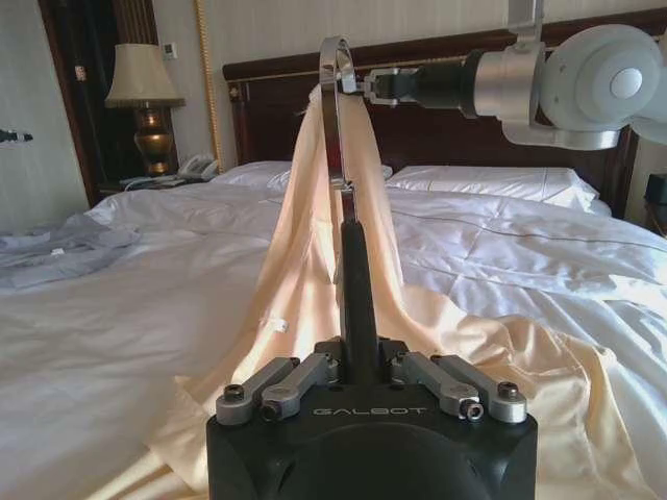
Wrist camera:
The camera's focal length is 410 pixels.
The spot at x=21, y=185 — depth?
Close to 3.006m.
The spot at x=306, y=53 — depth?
Close to 2.034m.
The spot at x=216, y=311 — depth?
Close to 0.710m.
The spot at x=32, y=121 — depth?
Close to 3.017m.
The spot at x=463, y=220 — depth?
Close to 0.984m.
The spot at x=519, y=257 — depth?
Close to 0.829m.
